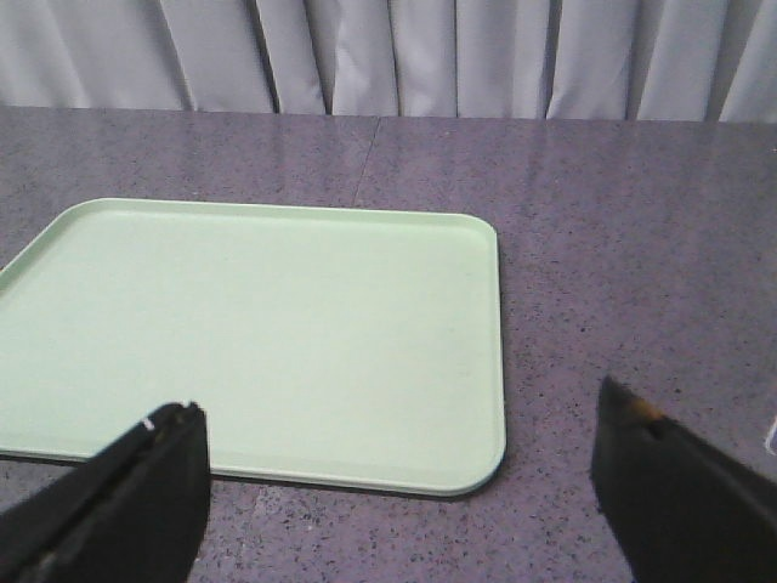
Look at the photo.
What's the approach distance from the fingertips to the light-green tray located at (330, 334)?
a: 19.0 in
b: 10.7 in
b
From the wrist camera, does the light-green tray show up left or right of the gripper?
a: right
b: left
b
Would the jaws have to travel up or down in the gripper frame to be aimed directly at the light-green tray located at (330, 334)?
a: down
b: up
a
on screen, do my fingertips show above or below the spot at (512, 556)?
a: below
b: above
b
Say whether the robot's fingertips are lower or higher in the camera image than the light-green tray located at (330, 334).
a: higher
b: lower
b
